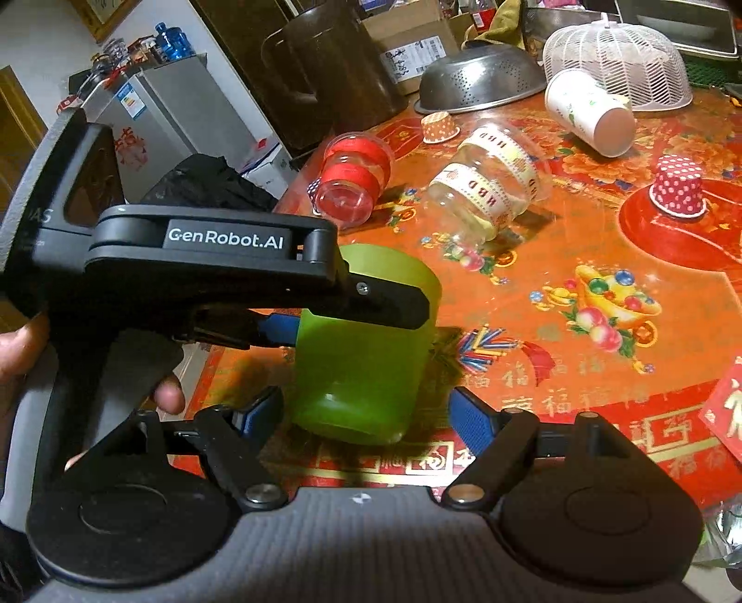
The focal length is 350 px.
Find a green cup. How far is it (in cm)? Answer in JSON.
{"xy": [359, 373], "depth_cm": 13.3}
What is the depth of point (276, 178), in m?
1.209
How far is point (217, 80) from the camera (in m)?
1.442
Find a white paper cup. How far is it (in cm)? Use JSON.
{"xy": [578, 103], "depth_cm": 21.7}
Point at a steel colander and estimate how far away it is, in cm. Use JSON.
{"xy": [488, 76], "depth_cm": 39.6}
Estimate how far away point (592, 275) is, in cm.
17.6
